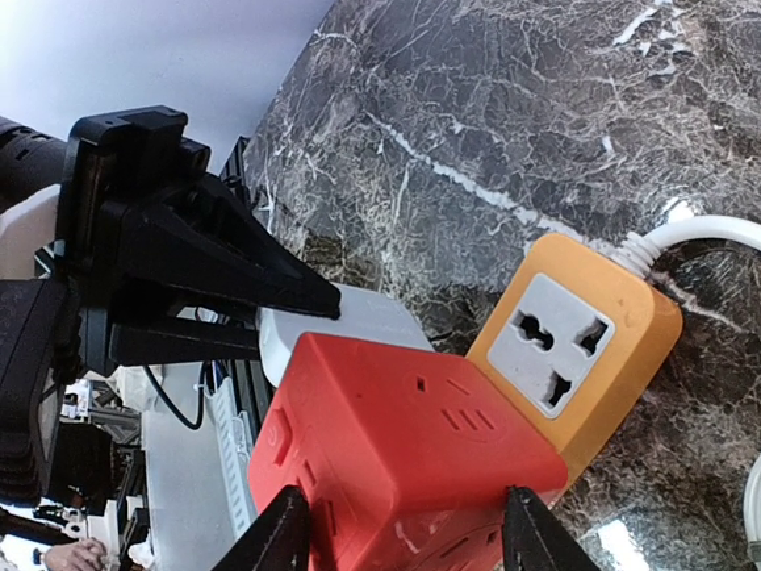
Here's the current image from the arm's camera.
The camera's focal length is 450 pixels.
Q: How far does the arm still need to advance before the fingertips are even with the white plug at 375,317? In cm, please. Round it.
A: 8 centimetres
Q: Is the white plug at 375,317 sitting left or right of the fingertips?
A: Left
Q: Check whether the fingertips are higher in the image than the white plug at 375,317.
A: No
